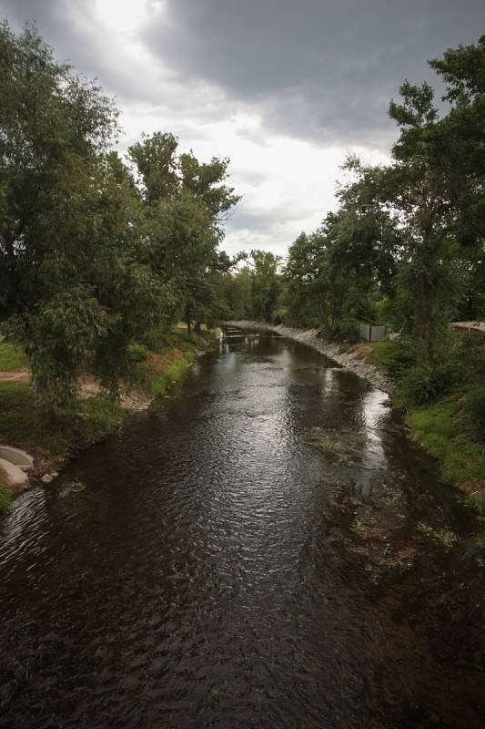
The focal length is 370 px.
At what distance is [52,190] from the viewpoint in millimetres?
12969

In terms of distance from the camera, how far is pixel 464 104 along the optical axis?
48.8ft

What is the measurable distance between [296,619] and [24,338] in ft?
40.7

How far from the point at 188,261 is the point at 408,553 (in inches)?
624

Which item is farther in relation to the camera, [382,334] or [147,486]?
[382,334]

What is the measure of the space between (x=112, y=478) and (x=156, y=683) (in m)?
8.84

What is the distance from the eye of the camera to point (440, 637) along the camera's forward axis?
779 cm

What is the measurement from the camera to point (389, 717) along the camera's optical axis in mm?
6227

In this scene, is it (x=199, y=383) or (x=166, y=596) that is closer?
(x=166, y=596)

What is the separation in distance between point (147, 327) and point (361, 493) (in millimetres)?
11232

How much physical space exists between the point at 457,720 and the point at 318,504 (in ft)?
22.8

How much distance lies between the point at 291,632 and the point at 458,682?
3.15 m

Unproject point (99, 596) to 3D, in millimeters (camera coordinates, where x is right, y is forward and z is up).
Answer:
(-3445, 8875, -5585)

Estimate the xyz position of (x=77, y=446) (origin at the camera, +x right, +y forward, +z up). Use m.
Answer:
(-7.78, 17.39, -3.85)

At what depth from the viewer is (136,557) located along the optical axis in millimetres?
10297

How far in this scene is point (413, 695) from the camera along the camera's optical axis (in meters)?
6.59

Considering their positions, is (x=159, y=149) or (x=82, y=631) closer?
(x=82, y=631)

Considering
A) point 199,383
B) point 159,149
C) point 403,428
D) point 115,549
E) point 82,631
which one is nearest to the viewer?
point 82,631

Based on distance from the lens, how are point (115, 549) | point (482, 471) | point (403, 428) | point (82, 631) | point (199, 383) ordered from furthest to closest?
point (199, 383), point (403, 428), point (482, 471), point (115, 549), point (82, 631)

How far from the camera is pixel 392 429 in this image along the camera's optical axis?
67.7 feet

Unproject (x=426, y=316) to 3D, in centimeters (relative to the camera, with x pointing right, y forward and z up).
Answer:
(1299, 2602, 338)

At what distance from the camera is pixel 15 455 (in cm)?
1489

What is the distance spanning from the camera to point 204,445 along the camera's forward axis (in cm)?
1833
